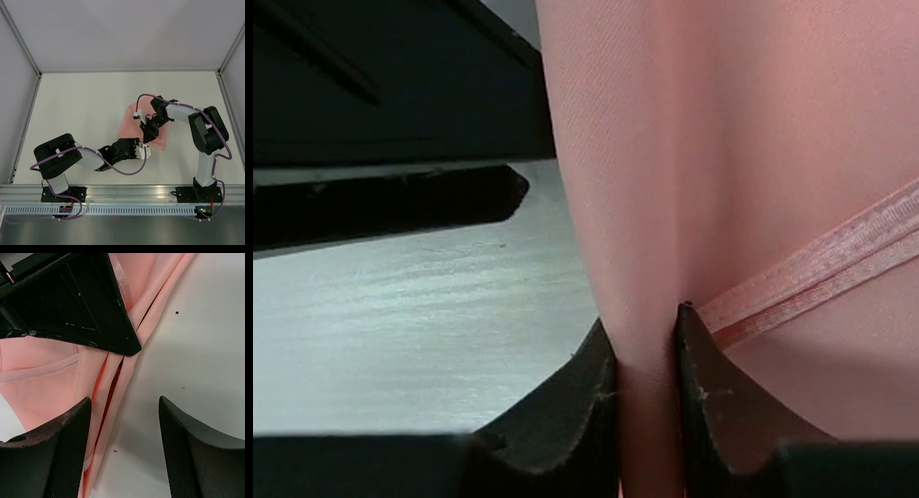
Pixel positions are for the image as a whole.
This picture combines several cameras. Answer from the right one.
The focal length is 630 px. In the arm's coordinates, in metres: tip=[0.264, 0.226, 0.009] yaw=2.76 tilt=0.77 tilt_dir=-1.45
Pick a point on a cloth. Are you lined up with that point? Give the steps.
Cloth: at (648, 322)
Spot straight below the gripper: (657, 326)
Offset right in the image ≈ 0.008 m
Offset up in the image ≈ 0.009 m
Image right, in the arm's axes = (cos(yaw), sin(yaw)) = (cos(2.76), sin(2.76)) = (-0.928, 0.372)
Image up, in the arm's axes = (-sin(yaw), cos(yaw)) = (-0.372, -0.928)
Move = offset right × image right + offset up × image up = 0.008 × (-0.928, 0.372) + 0.009 × (-0.372, -0.928) = (-0.011, -0.005) m
Goal = tip + move = (0.264, 0.226) + (-0.011, -0.005) = (0.253, 0.221) m
Distance to move = √((-0.011)² + (-0.005)²) = 0.012 m
Lined up (within 0.02 m)? 0.012 < 0.02, so yes
